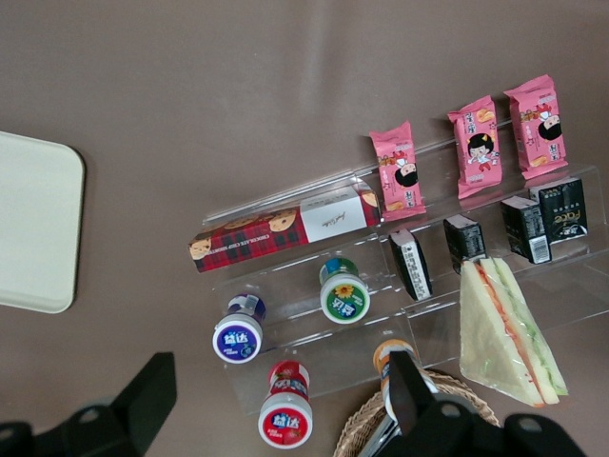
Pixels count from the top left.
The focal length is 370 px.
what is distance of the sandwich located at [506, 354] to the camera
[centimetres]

35.2

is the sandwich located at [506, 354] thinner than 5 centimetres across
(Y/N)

N

